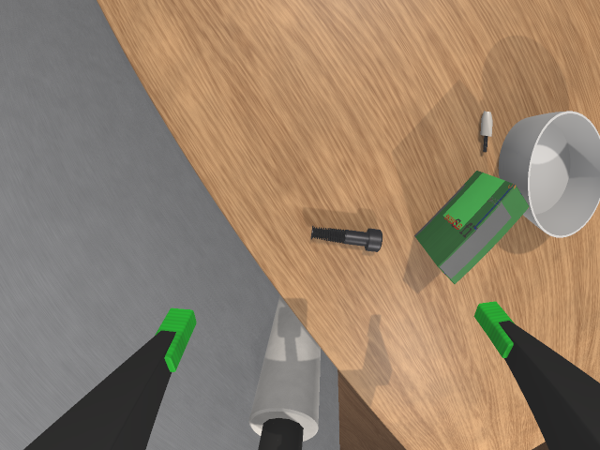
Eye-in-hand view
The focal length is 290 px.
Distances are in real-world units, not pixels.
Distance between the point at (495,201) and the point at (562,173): 12 cm
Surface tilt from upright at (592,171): 6°
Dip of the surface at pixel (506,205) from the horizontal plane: 1°
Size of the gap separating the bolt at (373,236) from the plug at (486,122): 11 cm
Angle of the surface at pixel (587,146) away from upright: 6°
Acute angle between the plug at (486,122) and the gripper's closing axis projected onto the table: 90°
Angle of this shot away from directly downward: 19°
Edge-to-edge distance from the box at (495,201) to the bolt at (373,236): 3 cm
